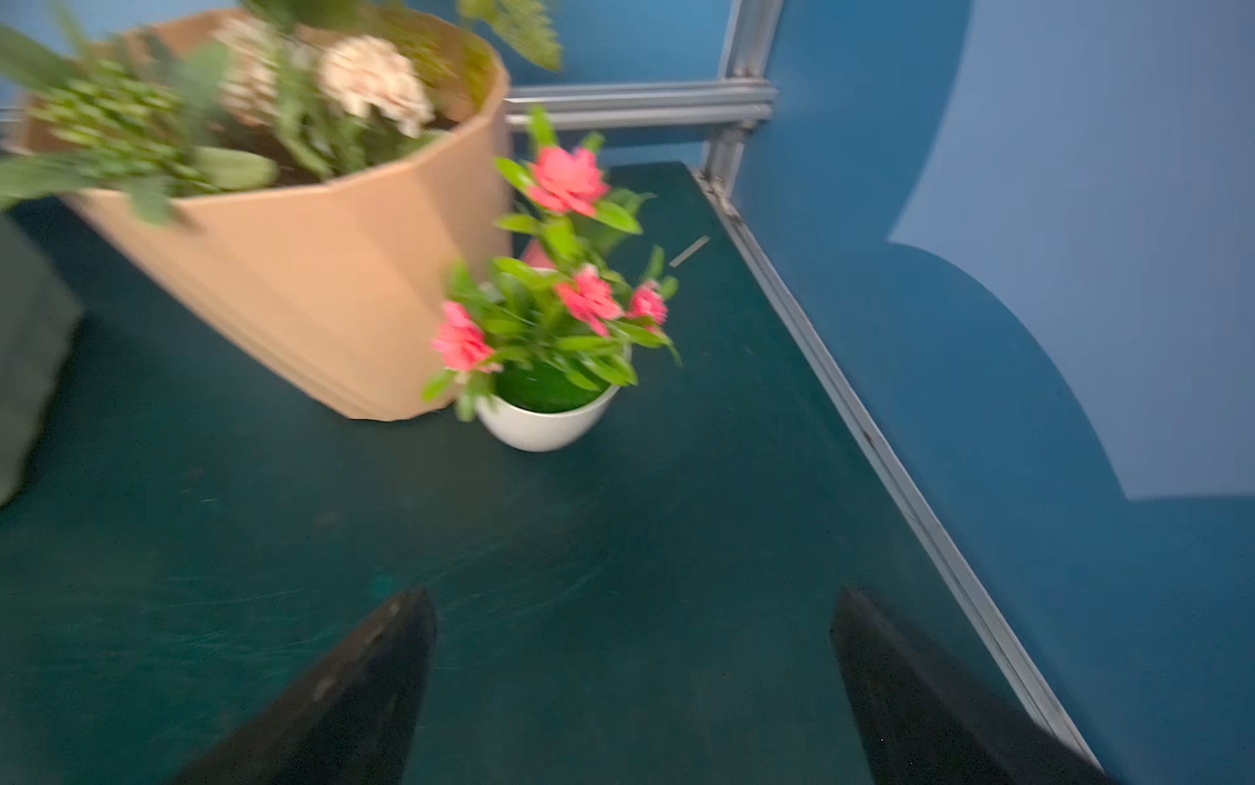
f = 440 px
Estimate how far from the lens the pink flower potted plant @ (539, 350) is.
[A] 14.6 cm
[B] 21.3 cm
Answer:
B
